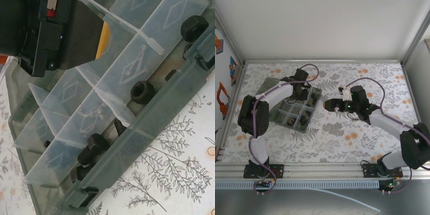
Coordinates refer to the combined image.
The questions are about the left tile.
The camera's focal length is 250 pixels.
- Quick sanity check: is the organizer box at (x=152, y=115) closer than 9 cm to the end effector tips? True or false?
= false
